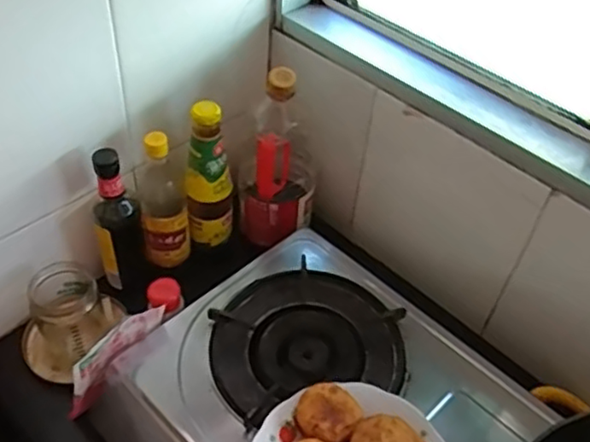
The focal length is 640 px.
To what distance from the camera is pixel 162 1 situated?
2.448 feet

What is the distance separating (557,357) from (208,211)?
49.8cm

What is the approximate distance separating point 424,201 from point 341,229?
12.9 cm

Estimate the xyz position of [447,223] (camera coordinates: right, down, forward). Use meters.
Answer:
(0.222, 0.004, 0.934)

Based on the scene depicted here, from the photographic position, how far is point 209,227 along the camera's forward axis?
891mm

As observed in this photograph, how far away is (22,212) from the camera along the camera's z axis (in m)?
0.758

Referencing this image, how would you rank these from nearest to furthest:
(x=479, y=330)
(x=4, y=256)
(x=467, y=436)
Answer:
(x=467, y=436)
(x=4, y=256)
(x=479, y=330)

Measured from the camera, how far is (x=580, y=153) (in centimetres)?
71.6

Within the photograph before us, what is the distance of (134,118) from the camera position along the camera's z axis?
0.802m

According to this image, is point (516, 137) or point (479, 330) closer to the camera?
point (516, 137)

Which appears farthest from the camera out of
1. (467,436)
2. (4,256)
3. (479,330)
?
(479,330)

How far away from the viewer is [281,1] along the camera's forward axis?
853 mm

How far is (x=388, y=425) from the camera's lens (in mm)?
621

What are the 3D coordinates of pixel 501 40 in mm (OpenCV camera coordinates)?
(318, -278, 990)

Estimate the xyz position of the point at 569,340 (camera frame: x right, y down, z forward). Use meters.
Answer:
(0.344, 0.150, 0.809)

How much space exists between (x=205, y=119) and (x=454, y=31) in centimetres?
45.7

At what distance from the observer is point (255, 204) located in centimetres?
90.0

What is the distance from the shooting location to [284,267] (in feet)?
2.732

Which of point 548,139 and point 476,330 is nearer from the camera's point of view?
point 548,139

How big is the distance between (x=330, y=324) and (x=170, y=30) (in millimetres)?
411

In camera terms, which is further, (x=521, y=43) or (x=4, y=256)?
(x=521, y=43)

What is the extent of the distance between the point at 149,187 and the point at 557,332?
55.9cm

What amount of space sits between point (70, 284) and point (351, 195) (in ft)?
1.340
